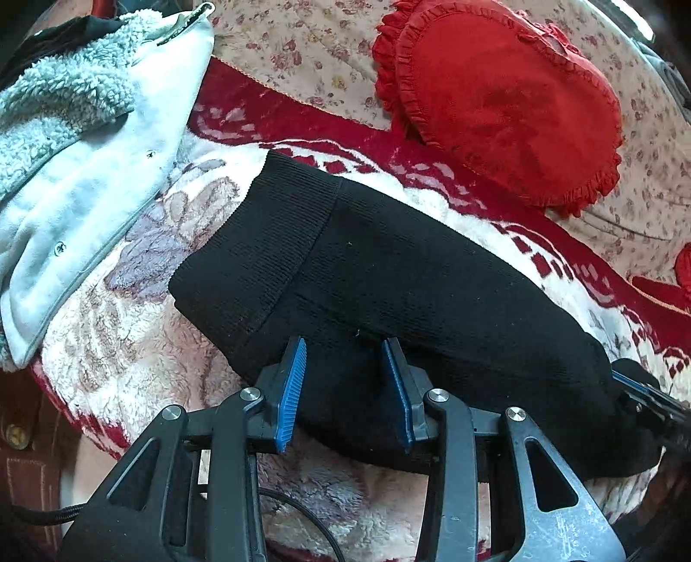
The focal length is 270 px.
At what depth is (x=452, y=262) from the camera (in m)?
0.140

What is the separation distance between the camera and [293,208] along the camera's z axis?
14.8cm

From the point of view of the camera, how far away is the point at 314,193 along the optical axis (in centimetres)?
15.1

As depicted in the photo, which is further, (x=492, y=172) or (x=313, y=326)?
(x=492, y=172)

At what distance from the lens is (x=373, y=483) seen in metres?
0.112

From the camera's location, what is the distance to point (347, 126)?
0.287 metres

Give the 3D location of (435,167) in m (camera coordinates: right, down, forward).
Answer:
(0.099, -0.123, 0.252)

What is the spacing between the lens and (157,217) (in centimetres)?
18.0

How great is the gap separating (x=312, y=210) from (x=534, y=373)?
16.0 centimetres

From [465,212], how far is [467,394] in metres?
0.177

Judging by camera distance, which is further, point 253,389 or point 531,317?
point 531,317

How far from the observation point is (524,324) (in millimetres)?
126

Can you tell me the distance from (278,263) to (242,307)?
0.097ft

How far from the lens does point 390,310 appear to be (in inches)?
5.06

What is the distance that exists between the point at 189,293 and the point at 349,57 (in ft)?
1.428

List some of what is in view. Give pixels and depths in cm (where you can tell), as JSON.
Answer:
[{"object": "red heart-shaped cushion", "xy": [510, 100], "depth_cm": 22.3}, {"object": "pale blue fleece jacket", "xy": [87, 130]}]

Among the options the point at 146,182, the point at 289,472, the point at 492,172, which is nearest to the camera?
the point at 289,472

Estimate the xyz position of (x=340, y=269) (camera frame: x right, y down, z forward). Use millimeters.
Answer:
(-1, -7, 137)
